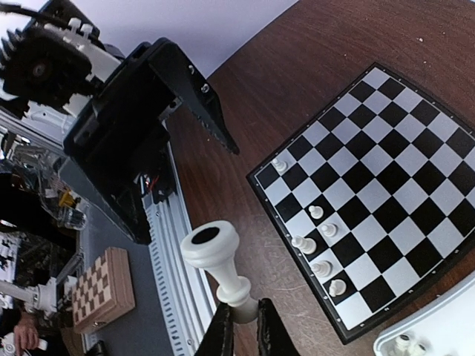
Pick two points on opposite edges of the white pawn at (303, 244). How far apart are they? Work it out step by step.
True size ≈ 3.1 cm
Endpoints: (292, 238), (315, 250)
Size in the image = √((315 − 292)² + (250 − 238)²) = 26 px
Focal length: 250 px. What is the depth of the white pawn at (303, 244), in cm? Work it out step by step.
Distance from the camera = focal length × true size / size in the image = 250 × 3.1 / 26 = 29.8 cm
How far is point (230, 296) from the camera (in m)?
0.08
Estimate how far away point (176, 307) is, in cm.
39.5
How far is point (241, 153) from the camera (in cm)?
44.5
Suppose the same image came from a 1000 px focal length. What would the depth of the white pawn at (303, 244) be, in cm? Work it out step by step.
Distance from the camera = focal length × true size / size in the image = 1000 × 3.1 / 26 = 119.2 cm
